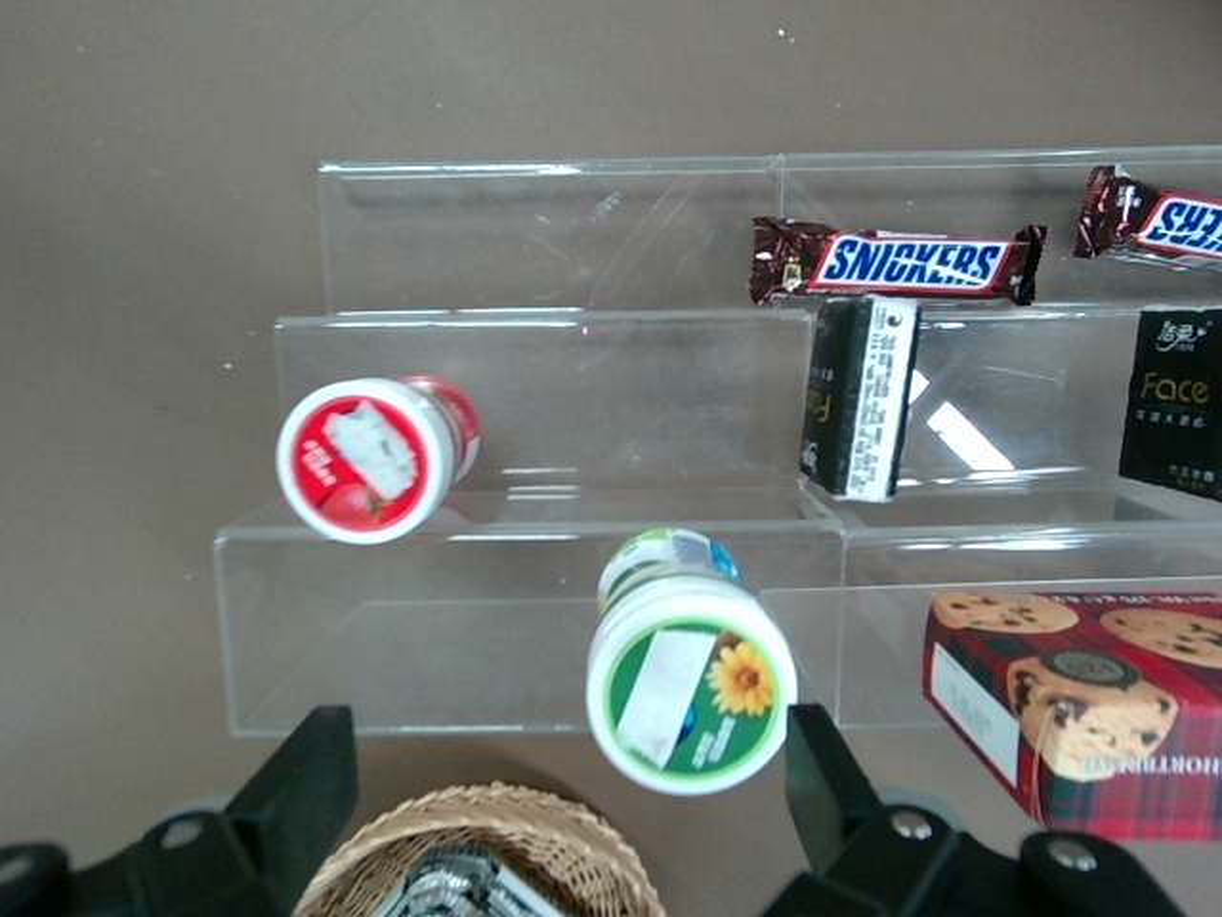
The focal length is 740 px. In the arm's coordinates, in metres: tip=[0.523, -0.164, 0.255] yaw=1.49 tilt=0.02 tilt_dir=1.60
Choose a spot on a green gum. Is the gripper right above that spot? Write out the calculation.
Green gum: pixel (688, 681)
Going straight down, the gripper lands at: (580, 644)
Error right in the image ≈ 0.028 m
Error up in the image ≈ -0.009 m
Image right, in the arm's axes = (cos(yaw), sin(yaw)) = (cos(1.49), sin(1.49)) = (0.081, 0.997)
Image up, in the arm's axes = (-sin(yaw), cos(yaw)) = (-0.997, 0.081)
Move = error right · image right + error up · image up = 0.028 · (0.081, 0.997) + (-0.009) · (-0.997, 0.081) = (0.011, 0.027) m
Target = tip + move = (0.523, -0.164) + (0.011, 0.027) = (0.534, -0.137) m
Distance to move = √(0.011² + 0.027²) = 0.029 m
Lined up (within 0.02 m)? 0.029 ≥ 0.02, so no
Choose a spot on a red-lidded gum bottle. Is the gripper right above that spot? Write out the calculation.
Red-lidded gum bottle: pixel (367, 461)
Going straight down, the gripper lands at: (580, 644)
Error right in the image ≈ -0.071 m
Error up in the image ≈ 0.042 m
Image right, in the arm's axes = (cos(yaw), sin(yaw)) = (cos(1.49), sin(1.49)) = (0.081, 0.997)
Image up, in the arm's axes = (-sin(yaw), cos(yaw)) = (-0.997, 0.081)
Move = error right · image right + error up · image up = -0.071 · (0.081, 0.997) + 0.042 · (-0.997, 0.081) = (-0.048, -0.067) m
Target = tip + move = (0.523, -0.164) + (-0.048, -0.067) = (0.475, -0.231) m
Distance to move = √((-0.048)² + (-0.067)²) = 0.082 m
Lined up (within 0.02 m)? 0.082 ≥ 0.02, so no
